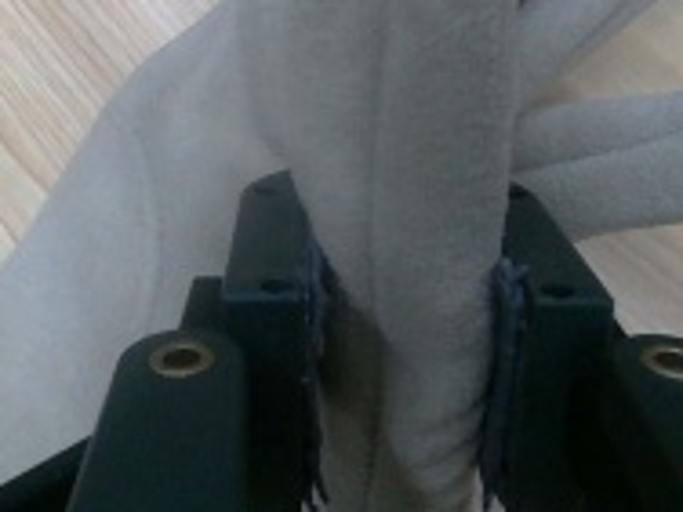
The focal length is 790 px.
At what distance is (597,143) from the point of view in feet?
0.393

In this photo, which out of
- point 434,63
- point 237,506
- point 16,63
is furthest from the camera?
point 16,63

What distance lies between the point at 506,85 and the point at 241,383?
1.52 inches

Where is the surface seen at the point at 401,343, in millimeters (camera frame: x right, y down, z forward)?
(6, 9, 85)

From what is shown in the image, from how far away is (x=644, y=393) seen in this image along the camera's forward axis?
0.067m

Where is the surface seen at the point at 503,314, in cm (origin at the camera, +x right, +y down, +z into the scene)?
(1.6, 0.6, 7.9)

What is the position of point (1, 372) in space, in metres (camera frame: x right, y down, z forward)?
(-0.048, 0.016, 0.111)

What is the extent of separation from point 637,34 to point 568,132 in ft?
0.192

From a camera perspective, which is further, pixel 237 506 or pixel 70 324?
pixel 70 324

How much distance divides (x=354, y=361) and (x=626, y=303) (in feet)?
0.239

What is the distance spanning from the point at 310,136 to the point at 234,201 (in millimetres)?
40

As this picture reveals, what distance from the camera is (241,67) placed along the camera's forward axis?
0.128m

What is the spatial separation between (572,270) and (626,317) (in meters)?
0.068

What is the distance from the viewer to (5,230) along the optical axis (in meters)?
0.138

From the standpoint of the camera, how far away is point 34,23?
0.512ft

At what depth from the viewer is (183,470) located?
57 millimetres

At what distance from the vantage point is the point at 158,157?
13.3 centimetres

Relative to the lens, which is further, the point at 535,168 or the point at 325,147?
the point at 535,168

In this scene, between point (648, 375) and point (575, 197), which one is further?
point (575, 197)

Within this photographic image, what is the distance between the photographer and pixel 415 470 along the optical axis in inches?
3.56

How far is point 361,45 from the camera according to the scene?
78mm

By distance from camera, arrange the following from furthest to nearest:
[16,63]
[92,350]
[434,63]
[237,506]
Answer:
[16,63], [92,350], [434,63], [237,506]
